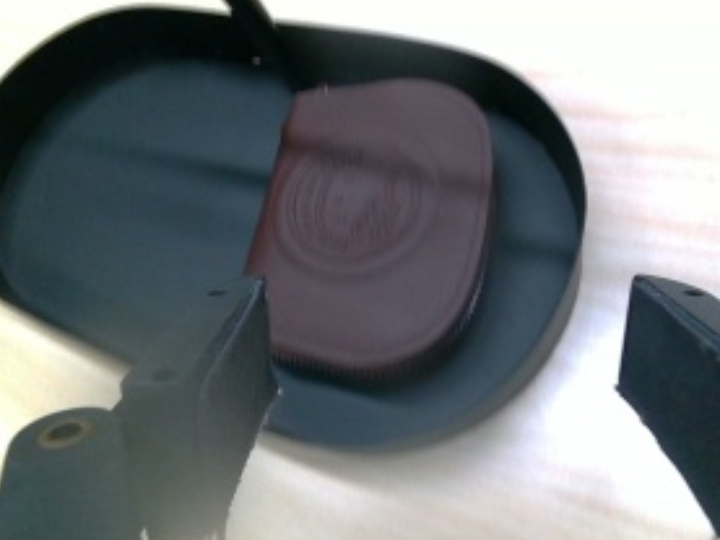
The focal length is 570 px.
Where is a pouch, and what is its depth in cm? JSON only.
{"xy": [378, 227], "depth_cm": 19.0}
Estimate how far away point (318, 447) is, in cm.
19.5
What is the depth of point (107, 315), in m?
0.243
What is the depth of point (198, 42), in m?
0.281
